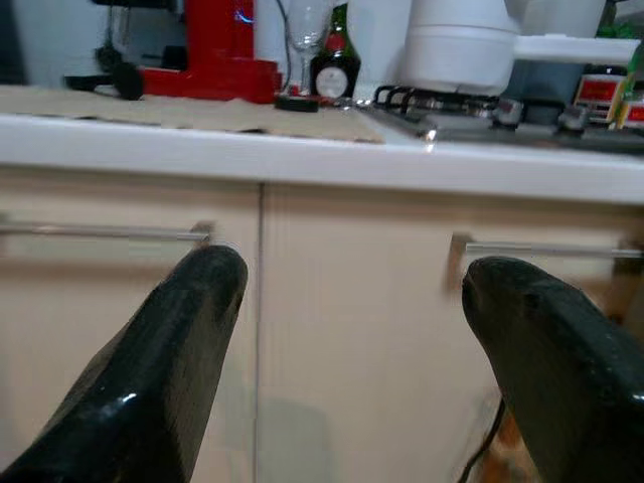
[INFO] camera depth of pixel (395, 341): 17.0in.
[INFO] pixel (257, 389) ↔ pixel (20, 225) distance: 11.0in.
[INFO] closer one (pixel (20, 225), pixel (282, 364)): Pixel (20, 225).
[INFO] depth at pixel (502, 60): 25.2in.
[INFO] pixel (166, 47) depth from viewpoint: 30.6in.
